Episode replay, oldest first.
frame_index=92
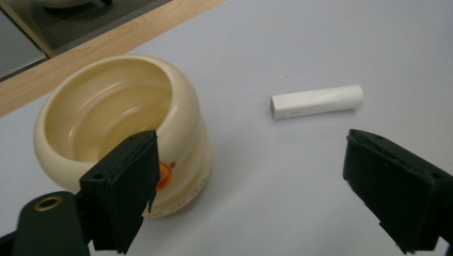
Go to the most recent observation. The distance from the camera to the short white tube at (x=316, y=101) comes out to 9.1 inches.
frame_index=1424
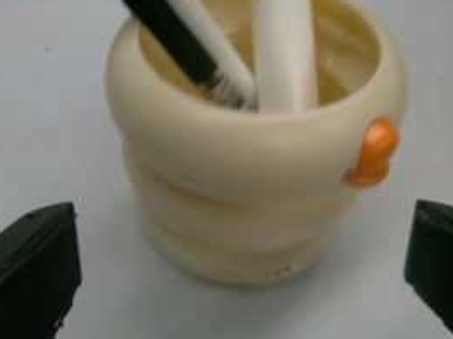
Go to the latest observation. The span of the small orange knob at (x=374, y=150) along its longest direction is 0.8 inches.
